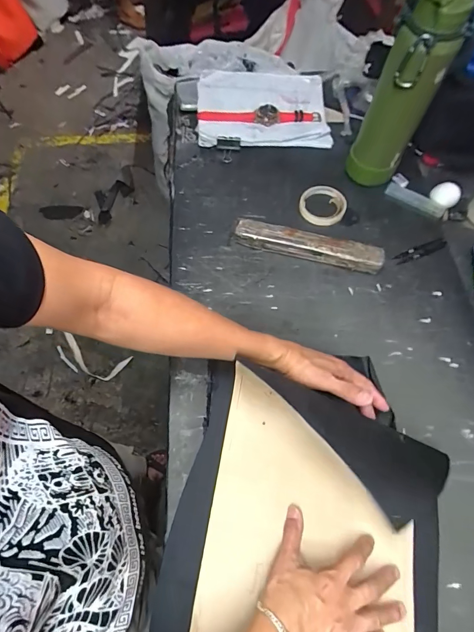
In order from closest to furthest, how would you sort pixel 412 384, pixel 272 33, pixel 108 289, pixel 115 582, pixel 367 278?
pixel 115 582
pixel 108 289
pixel 412 384
pixel 367 278
pixel 272 33

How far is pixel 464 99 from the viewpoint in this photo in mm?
703

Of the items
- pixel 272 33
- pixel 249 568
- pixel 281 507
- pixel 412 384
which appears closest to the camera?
pixel 249 568

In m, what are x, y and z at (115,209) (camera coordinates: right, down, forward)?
(-0.692, -0.586, 1.971)

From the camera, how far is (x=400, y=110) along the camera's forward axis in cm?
61.6

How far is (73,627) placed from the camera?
0.231 meters

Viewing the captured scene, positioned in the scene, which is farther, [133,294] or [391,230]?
[391,230]

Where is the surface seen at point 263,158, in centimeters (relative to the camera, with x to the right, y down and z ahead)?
(5.1, -32.4, 76.9)

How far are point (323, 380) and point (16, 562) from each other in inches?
14.01

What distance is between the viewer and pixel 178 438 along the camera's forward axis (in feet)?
1.585

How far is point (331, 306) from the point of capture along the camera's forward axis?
2.015 feet

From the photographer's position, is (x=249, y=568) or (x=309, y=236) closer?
(x=249, y=568)

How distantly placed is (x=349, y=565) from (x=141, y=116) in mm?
2581

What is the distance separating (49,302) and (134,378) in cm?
117.1

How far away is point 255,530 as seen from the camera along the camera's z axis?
17.33 inches

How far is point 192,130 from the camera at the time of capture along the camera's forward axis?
821mm

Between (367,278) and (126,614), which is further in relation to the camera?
(367,278)

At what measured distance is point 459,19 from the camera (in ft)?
1.760

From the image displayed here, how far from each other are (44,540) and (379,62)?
3.121 ft

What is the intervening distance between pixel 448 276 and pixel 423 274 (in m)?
0.043

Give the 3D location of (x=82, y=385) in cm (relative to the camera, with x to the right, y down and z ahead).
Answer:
(-65.2, 29.4, 139.6)

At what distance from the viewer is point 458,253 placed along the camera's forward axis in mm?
710

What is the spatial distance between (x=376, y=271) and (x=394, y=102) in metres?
0.265
